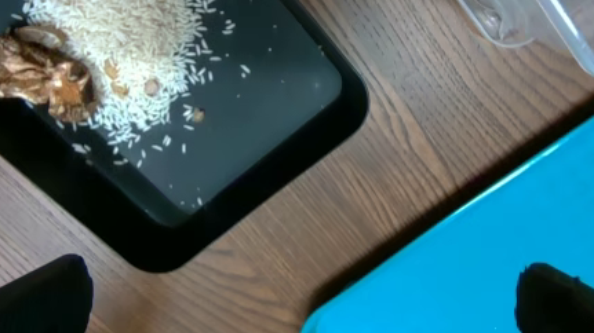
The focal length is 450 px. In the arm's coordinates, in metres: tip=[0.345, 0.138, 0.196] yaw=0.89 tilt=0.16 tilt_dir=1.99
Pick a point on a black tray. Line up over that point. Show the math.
Black tray: pixel (263, 135)
Where the gripper would land: (283, 77)
Error right in the image ~ -0.014 m
Error up in the image ~ -0.040 m
Image right, in the arm's axes = (cos(yaw), sin(yaw)) = (cos(0.89), sin(0.89)) = (0.629, 0.777)
Image up, in the arm's axes = (-sin(yaw), cos(yaw)) = (-0.777, 0.629)
Move = error right * image right + error up * image up = -0.014 * (0.629, 0.777) + (-0.040) * (-0.777, 0.629) = (0.022, -0.036) m
Target = tip + move = (0.345, 0.138) + (0.022, -0.036) = (0.367, 0.102) m
Distance to move = sqrt(0.022**2 + (-0.036)**2) = 0.042 m
Already lined up (within 0.02 m)? 0.042 >= 0.02, so no
